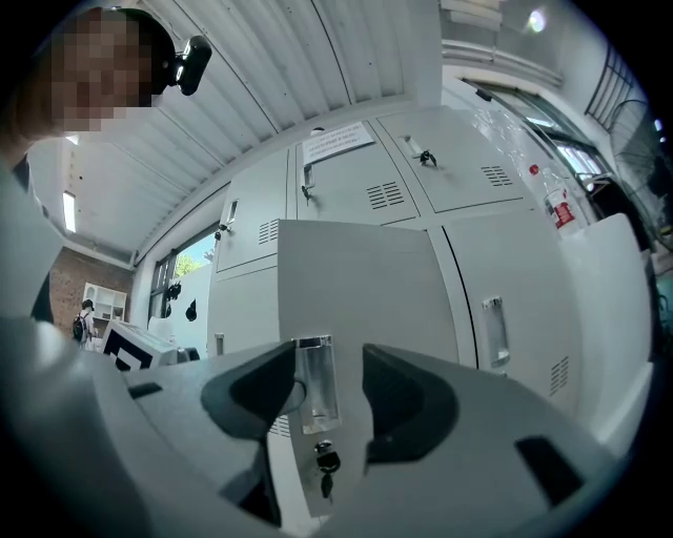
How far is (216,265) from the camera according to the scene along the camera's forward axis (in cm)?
43.0

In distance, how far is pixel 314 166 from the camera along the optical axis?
0.41 metres

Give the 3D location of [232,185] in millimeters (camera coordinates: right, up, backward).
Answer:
(-395, 338, -542)

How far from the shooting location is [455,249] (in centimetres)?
23.4

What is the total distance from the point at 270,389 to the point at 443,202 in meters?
0.37

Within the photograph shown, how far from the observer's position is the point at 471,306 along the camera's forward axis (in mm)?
202

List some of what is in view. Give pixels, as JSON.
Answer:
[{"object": "key", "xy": [323, 461]}]

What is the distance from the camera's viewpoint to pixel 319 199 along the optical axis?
0.36 metres

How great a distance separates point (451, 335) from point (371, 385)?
0.668 ft

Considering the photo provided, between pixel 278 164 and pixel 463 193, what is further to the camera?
pixel 278 164

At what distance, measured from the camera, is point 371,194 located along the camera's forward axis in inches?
12.58

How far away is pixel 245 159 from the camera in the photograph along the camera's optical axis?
1261 mm

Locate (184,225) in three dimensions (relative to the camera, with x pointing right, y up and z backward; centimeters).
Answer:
(-196.5, 58.4, -165.4)

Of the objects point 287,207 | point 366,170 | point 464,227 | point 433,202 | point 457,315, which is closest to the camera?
point 457,315

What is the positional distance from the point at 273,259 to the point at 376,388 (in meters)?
0.33

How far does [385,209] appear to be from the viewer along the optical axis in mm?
300

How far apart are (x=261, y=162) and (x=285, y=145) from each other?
0.95m

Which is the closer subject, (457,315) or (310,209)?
(457,315)
